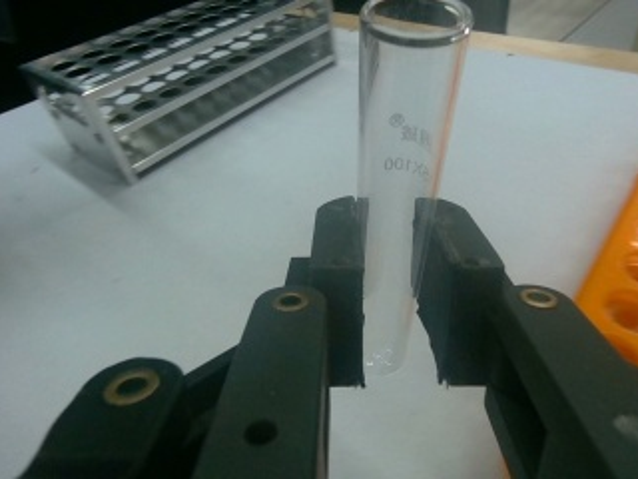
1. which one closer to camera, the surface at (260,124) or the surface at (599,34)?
the surface at (260,124)
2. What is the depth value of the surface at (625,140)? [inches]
I'd estimate 11.1in.
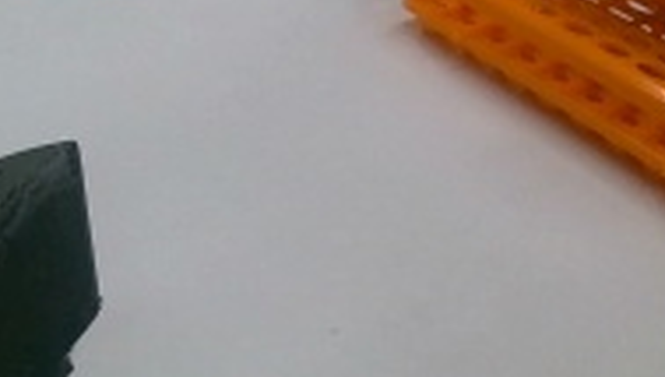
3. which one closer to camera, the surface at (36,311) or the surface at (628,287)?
the surface at (36,311)
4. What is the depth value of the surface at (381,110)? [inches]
I'd estimate 15.0in.
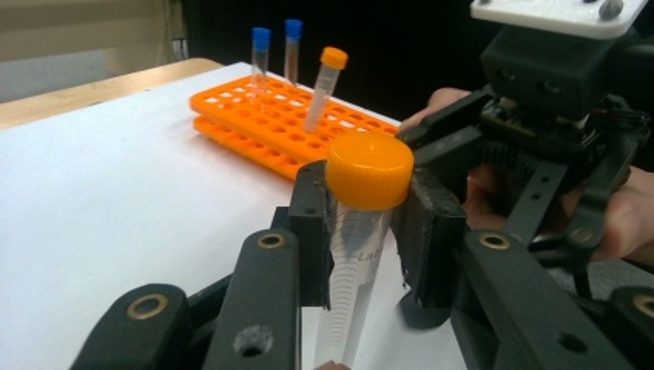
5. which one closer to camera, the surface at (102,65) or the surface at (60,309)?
the surface at (60,309)
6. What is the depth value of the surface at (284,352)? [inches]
I'd estimate 1.8in.
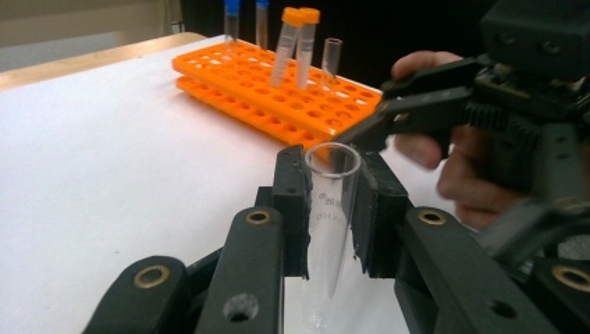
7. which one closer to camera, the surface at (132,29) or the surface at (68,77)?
the surface at (68,77)
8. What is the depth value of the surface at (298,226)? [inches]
I'd estimate 3.2in.
